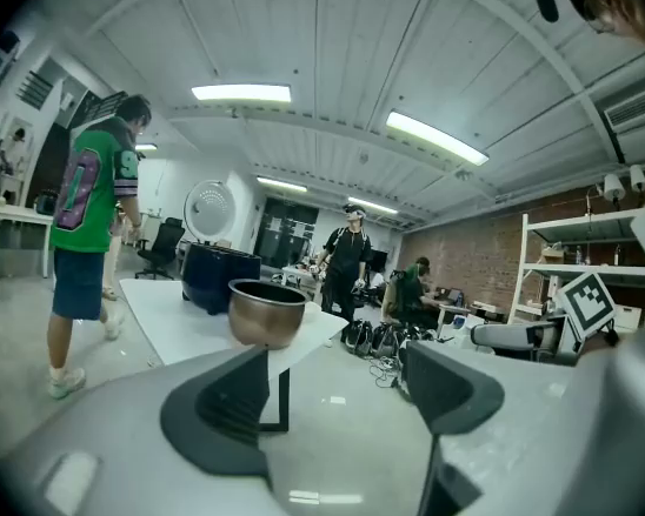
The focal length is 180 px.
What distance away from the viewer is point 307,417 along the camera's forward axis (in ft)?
2.97

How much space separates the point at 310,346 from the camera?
50.9 centimetres

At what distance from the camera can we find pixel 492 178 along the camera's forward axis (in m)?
1.90

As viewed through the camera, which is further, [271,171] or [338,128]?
[271,171]

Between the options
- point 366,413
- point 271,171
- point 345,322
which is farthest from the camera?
point 271,171

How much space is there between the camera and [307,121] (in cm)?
204.9

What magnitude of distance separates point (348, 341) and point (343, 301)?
0.47 m

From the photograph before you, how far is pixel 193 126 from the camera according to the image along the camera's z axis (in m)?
2.50

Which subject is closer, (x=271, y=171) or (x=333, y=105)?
(x=333, y=105)

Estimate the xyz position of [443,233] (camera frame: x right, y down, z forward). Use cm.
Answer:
(274.0, -56.9, 351.0)

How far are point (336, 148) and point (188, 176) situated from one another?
3.18 m

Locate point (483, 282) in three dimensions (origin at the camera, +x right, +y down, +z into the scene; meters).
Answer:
(2.550, 0.403, 2.188)

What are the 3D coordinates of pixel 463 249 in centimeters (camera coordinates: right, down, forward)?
(266.5, -15.7, 279.6)

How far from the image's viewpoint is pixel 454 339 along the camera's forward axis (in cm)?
162.8

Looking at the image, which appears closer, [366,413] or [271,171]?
[366,413]

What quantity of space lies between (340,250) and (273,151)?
2.65 meters

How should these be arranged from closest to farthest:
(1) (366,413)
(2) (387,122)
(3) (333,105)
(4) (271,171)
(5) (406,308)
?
(1) (366,413)
(2) (387,122)
(3) (333,105)
(5) (406,308)
(4) (271,171)

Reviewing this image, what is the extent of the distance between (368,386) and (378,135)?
2921mm

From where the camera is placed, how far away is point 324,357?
170.1 cm

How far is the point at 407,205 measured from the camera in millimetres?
4014

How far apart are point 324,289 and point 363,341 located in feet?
2.43

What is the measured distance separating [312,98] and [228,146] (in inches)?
95.40

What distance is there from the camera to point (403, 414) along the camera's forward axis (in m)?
0.99
